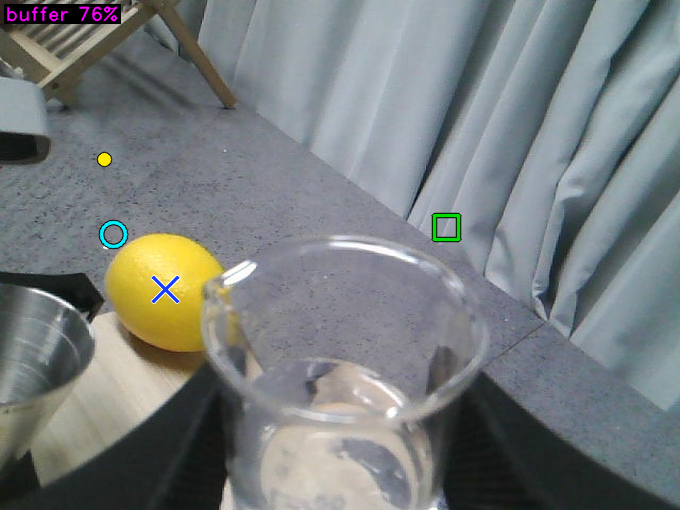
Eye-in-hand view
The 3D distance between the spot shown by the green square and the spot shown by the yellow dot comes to 0.38 m.
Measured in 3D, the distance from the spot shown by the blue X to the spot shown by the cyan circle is 0.18 m.
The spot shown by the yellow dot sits 0.54 m from the camera.
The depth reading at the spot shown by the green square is 0.62 m.
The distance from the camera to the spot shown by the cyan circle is 0.44 m.
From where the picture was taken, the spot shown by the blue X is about 0.30 m away.
